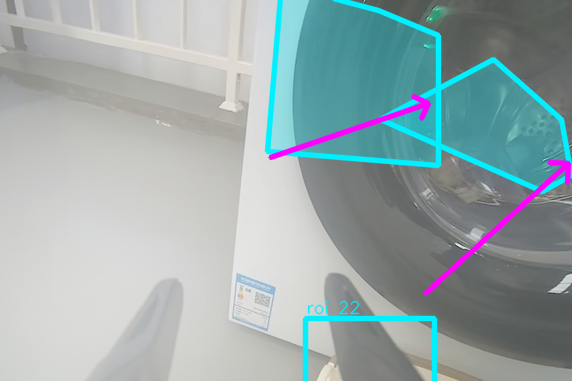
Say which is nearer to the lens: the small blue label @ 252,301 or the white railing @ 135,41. The small blue label
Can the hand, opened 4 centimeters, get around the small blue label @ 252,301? No
